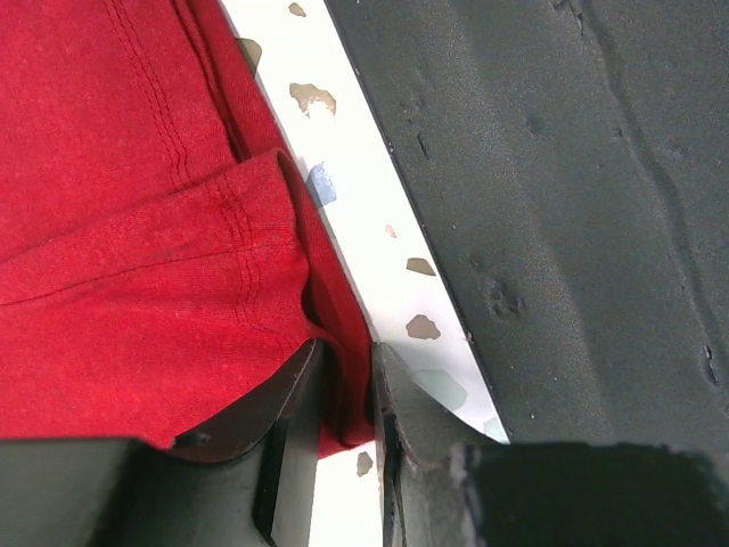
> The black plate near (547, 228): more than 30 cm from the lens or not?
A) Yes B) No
B
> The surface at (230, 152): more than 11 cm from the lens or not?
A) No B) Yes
B
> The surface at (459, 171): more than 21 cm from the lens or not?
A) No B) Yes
A
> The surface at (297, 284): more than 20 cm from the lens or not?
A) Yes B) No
B
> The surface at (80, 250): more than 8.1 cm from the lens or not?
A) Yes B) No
A
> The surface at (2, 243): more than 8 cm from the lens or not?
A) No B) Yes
B
